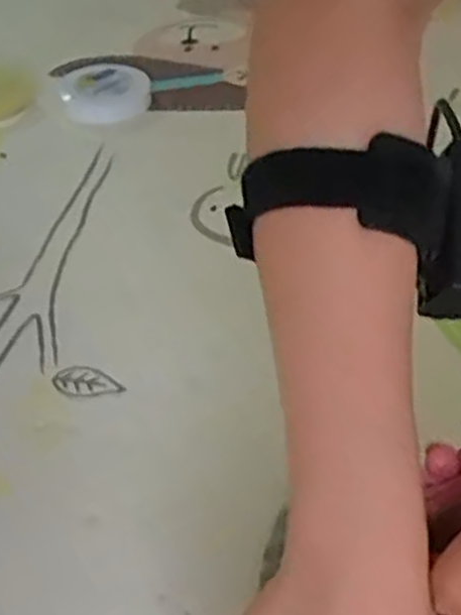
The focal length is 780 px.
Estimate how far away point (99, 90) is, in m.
0.85
